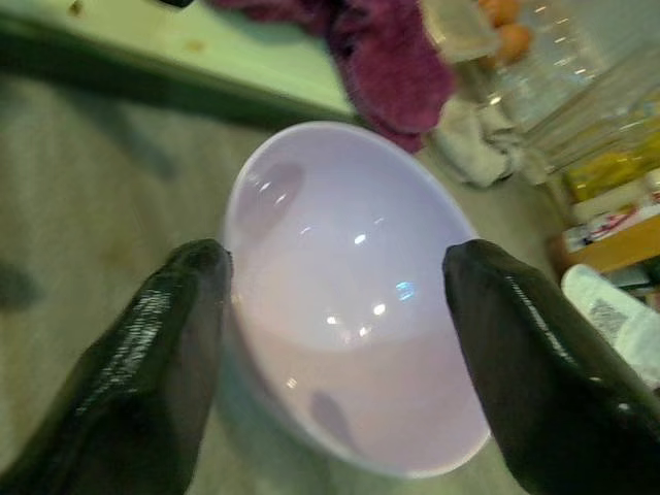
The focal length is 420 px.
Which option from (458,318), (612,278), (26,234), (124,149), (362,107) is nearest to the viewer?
(458,318)

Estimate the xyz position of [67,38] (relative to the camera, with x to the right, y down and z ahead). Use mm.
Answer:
(-103, -79, 162)

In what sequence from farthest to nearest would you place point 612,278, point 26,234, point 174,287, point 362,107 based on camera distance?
point 612,278 > point 362,107 > point 26,234 > point 174,287

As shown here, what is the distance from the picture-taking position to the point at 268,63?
8.92 inches

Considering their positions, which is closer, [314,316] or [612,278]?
[314,316]

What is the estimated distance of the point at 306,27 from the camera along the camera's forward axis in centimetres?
24.0

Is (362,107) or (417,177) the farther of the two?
(362,107)

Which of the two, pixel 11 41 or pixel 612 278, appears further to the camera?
pixel 612 278

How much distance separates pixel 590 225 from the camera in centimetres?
36.7

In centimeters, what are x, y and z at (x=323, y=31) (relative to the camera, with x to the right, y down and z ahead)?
(-0.5, -12.4, 24.5)

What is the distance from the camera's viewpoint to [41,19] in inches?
6.14

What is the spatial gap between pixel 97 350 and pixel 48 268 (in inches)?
4.33

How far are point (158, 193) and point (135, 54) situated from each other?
60 mm

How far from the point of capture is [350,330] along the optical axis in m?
0.206

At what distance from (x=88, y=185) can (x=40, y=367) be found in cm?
7.2

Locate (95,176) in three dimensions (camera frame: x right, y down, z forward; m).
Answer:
(-0.097, -0.027, 0.171)

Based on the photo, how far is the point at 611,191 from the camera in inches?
15.94

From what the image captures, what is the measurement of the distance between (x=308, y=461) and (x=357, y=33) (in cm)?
23.1

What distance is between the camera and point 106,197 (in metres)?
0.170

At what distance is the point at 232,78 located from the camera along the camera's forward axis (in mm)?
206

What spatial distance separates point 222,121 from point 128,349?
0.177 meters

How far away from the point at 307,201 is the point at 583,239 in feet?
0.932

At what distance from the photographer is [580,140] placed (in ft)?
1.422
